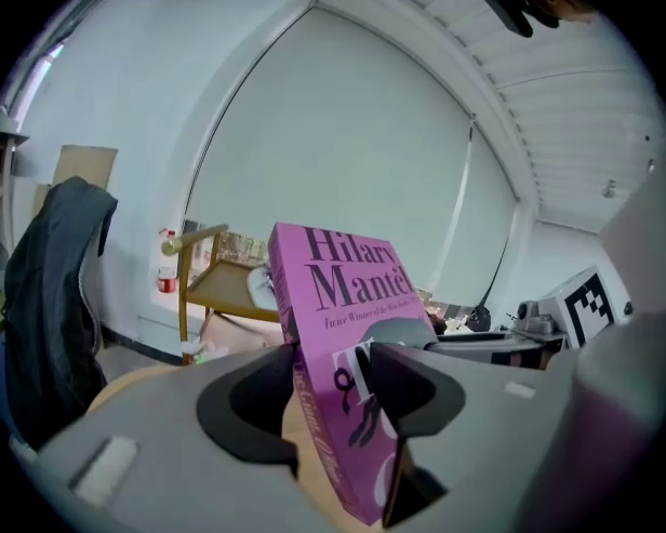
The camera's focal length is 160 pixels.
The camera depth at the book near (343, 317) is one hundred twenty-two millimetres.
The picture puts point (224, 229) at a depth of five hundred eleven millimetres.
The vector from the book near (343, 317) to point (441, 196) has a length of one thousand three hundred seventy-nine millimetres.
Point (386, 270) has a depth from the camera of one hundred fifty-nine millimetres.
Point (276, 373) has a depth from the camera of eighty-five millimetres.
